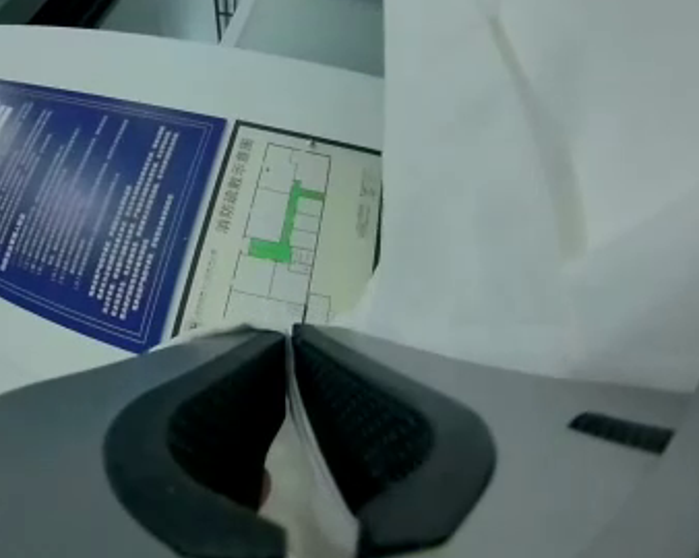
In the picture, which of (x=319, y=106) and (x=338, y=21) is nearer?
(x=319, y=106)

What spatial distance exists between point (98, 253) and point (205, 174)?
0.517ft

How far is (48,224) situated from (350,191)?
1.243 feet

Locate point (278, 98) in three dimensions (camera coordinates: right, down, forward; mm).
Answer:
(-92, -242, 366)

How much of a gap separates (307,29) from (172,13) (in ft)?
1.721

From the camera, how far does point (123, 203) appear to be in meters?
0.298

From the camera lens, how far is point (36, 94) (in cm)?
25.9

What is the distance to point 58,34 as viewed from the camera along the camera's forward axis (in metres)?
0.269

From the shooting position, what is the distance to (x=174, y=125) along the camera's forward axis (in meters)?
0.320

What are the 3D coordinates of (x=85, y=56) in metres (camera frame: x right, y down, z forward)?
(-0.399, -0.314, 0.284)

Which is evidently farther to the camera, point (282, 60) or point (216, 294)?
point (282, 60)

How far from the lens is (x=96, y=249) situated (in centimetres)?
28.7

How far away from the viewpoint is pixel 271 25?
0.766m

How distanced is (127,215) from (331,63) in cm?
80.7

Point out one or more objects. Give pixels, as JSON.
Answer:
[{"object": "cloth", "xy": [621, 67]}]

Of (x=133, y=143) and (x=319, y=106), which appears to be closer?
(x=133, y=143)

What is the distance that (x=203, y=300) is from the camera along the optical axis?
1.050ft

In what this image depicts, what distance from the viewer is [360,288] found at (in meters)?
0.368
